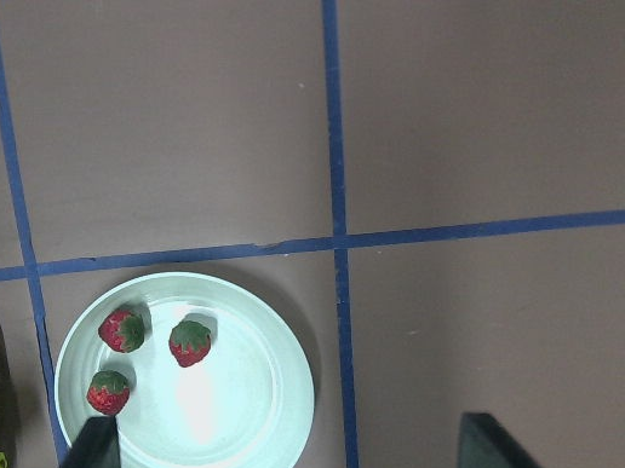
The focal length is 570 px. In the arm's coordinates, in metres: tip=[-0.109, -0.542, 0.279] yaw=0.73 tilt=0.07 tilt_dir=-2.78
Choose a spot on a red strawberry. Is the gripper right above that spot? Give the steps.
Red strawberry: pixel (190, 338)
Where the gripper would land: (294, 274)
Offset right in the picture ~ -0.075 m
Offset up in the picture ~ -0.042 m
Picture right, in the arm's axes = (cos(yaw), sin(yaw)) = (cos(0.73), sin(0.73)) = (0.745, 0.667)
Picture up, in the arm's axes = (-sin(yaw), cos(yaw)) = (-0.667, 0.745)
Move = offset right * picture right + offset up * picture up = -0.075 * (0.745, 0.667) + (-0.042) * (-0.667, 0.745) = (-0.028, -0.081) m
New position = tip + move = (-0.109, -0.542) + (-0.028, -0.081) = (-0.137, -0.623) m
Length of the move = sqrt((-0.028)**2 + (-0.081)**2) = 0.086 m
Lined up (within 0.02 m)? 0.086 >= 0.02, so no
